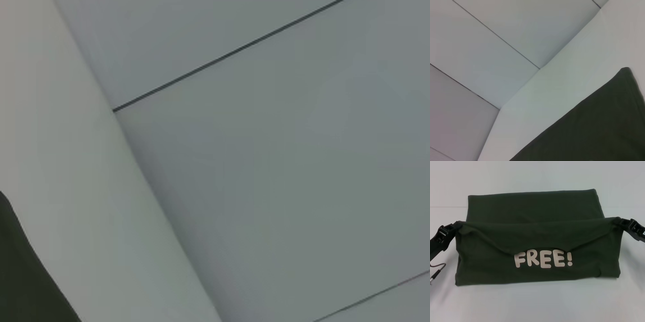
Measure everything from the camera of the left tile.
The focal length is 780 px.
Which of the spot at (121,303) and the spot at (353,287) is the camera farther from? spot at (353,287)
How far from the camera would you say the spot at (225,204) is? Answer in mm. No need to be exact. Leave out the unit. 1033
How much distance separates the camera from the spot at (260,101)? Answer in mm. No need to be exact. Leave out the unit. 1003
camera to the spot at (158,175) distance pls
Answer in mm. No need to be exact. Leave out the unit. 1022
